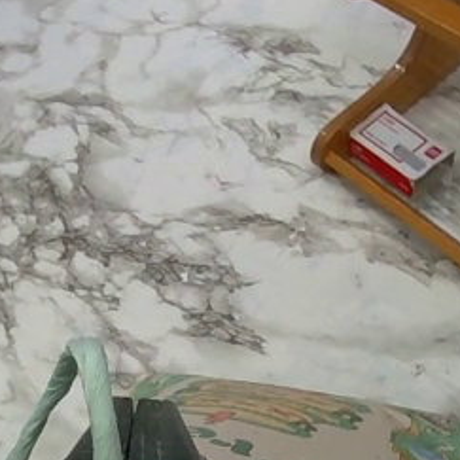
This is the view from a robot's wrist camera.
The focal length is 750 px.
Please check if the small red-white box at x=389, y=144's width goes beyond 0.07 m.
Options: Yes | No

No

